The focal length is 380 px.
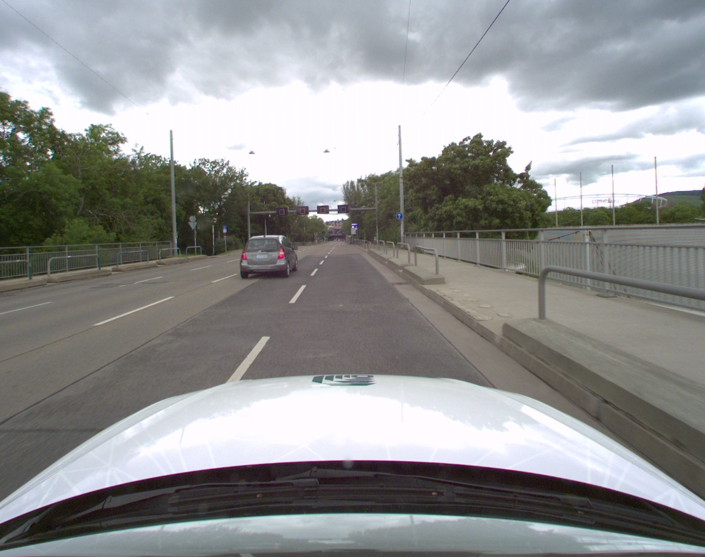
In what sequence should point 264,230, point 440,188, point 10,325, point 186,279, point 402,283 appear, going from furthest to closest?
point 264,230 → point 440,188 → point 186,279 → point 402,283 → point 10,325

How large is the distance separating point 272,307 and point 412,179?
24.3 m

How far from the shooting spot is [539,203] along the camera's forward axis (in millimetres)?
22617

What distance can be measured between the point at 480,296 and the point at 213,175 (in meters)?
56.8

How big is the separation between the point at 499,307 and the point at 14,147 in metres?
31.4

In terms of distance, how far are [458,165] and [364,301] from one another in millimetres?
17405

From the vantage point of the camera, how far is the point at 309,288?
10791 mm

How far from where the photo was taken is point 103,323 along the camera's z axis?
672 cm

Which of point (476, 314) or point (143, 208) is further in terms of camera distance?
point (143, 208)

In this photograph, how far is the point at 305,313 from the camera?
731cm

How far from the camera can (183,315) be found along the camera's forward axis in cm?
726

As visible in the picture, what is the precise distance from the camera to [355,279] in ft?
42.2

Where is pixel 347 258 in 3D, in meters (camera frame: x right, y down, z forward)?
(-0.34, -1.35, 24.87)

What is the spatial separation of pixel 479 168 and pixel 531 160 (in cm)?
302

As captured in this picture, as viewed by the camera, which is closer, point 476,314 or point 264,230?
point 476,314

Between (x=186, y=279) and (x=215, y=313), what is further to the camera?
(x=186, y=279)

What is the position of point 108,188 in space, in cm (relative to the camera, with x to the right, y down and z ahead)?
(-2063, -752, 3037)

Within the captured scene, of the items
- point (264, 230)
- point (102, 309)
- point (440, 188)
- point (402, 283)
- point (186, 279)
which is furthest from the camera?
point (264, 230)

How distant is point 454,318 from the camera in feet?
22.1

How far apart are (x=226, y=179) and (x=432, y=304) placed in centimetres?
5091

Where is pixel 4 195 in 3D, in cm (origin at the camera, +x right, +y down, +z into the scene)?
(-2184, -512, 2235)

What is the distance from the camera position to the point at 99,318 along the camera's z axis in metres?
7.10

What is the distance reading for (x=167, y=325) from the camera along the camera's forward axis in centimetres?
647
